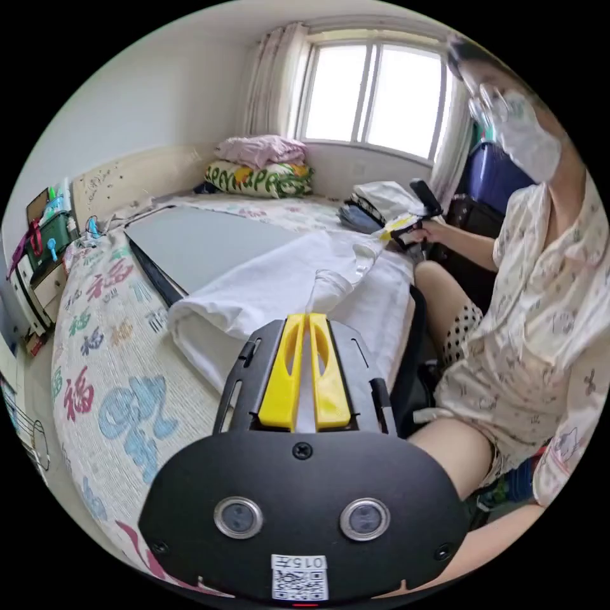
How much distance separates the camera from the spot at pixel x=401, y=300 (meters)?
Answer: 0.565 meters from the camera.
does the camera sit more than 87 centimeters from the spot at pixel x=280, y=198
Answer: yep
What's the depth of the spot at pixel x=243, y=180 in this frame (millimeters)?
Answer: Somewhere near 1671 millimeters.
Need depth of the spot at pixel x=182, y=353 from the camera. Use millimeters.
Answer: It's 368 millimeters away.
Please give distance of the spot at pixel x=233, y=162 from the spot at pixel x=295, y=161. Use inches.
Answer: Around 32.3 inches.
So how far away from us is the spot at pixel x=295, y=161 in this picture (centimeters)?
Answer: Estimated at 175.8 centimeters.
